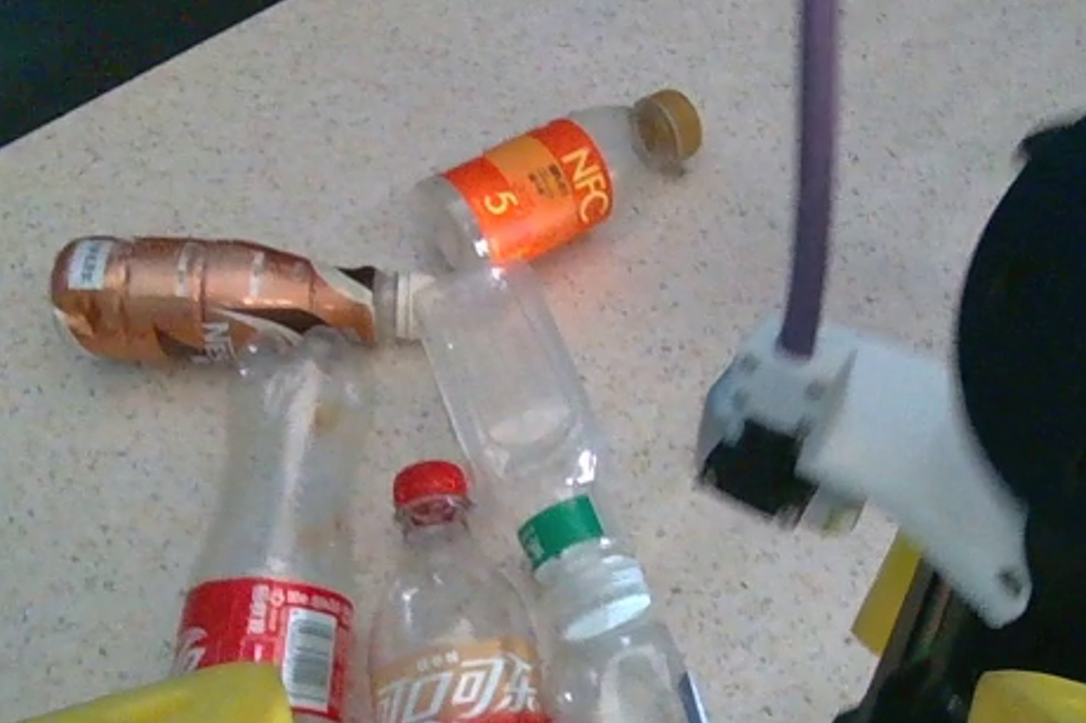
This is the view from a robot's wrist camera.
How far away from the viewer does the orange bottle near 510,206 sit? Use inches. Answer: approx. 16.9in
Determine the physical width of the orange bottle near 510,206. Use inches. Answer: approx. 2.1in
